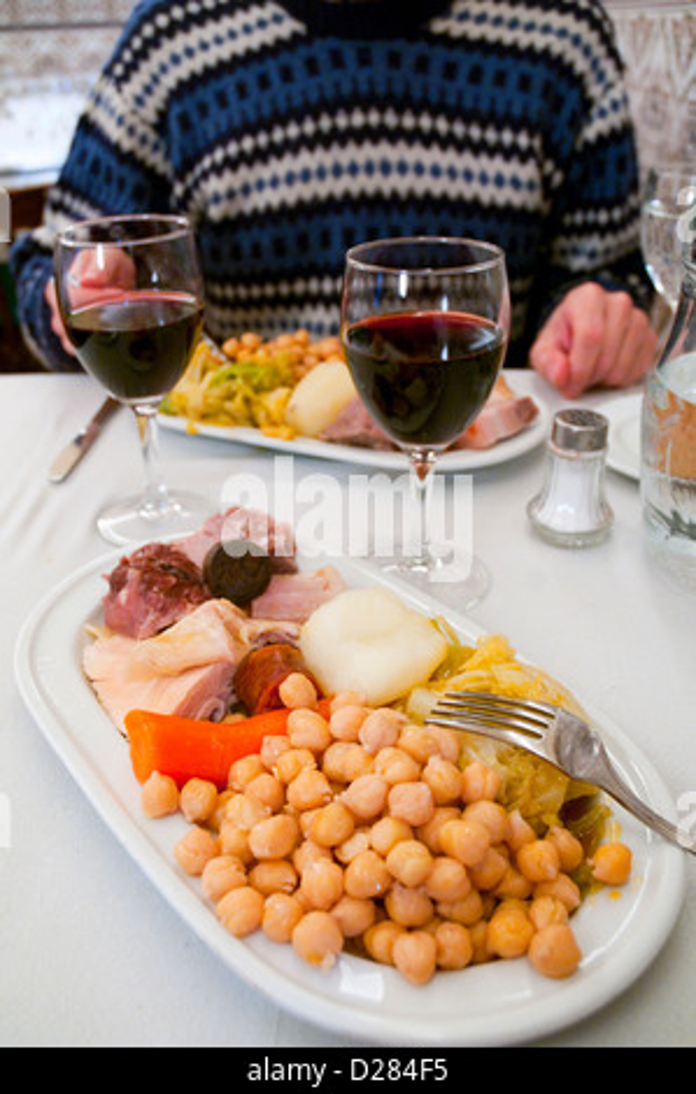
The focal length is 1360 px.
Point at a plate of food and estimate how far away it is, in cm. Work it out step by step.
Position in the image: (343, 790)
Opposite edges: (50, 594), (627, 985)
Size in the image = √((627 - 50)² + (985 - 594)²) = 697 px
Real size ≈ 24.6 cm
Depth = focal length · real size / size in the image = 1360 · 24.6 / 697 = 48.0 cm
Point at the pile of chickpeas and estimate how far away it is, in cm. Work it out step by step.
Position in the image: (380, 846)
Opposite edges: (147, 785), (622, 883)
Size in the image = √((622 - 147)² + (883 - 785)²) = 485 px
Real size ≈ 16.4 cm
Depth = focal length · real size / size in the image = 1360 · 16.4 / 485 = 46.0 cm
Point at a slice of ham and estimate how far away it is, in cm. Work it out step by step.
Position in the image: (473, 436)
Opposite edges: (322, 434), (536, 415)
Size in the image = √((536 - 322)² + (434 - 415)²) = 215 px
Real size ≈ 12.2 cm
Depth = focal length · real size / size in the image = 1360 · 12.2 / 215 = 77.2 cm
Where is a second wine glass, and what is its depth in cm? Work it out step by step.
Position in the image: (427, 368)
Opposite edges: (417, 238), (445, 597)
Size in the image = √((445 - 417)² + (597 - 238)²) = 360 px
Real size ≈ 16.2 cm
Depth = focal length · real size / size in the image = 1360 · 16.2 / 360 = 61.2 cm
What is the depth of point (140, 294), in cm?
70.2
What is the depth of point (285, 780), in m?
0.49
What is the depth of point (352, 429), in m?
0.77
